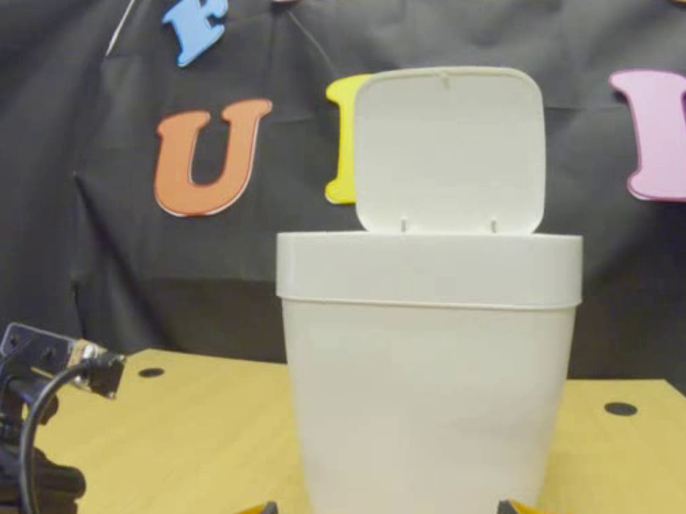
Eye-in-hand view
Q1. Which would the camera see as farther away: the point at (651, 240) or the point at (101, 291)? Answer in a sentence.
A1. Of the pair the point at (651, 240) and the point at (101, 291), the one farther out is the point at (101, 291).

Q2. Of the two, the point at (682, 293) and the bin located at (430, 402), which is closest to the camera? Answer in a sentence.
A2. Of the point at (682, 293) and the bin located at (430, 402), nearest the camera position is the bin located at (430, 402).

Q3. Is distance camera to the point at (655, 164) smaller than 300 mm? Return a boolean.
A3. False

Q4. i need the depth for the point at (128, 330)
Give it in millimetres. Answer in a sentence.
A4. The estimated depth of the point at (128, 330) from the camera is 1007 mm.

Q5. Estimate the camera's range to the point at (302, 18). Give it in millimetres. Answer in a sentence.
A5. Relative to the camera, the point at (302, 18) sits at a depth of 892 mm.

Q6. What depth would a depth sensor at the camera report for the point at (59, 333) (millimetres)? Answer in a sentence.
A6. In this image, the depth of the point at (59, 333) is roughly 950 mm.

Q7. Calculate the distance from the point at (682, 293) to the point at (302, 18). Give it in millimetres. Answer in a sentence.
A7. The distance separating the point at (682, 293) and the point at (302, 18) is roughly 1035 mm.

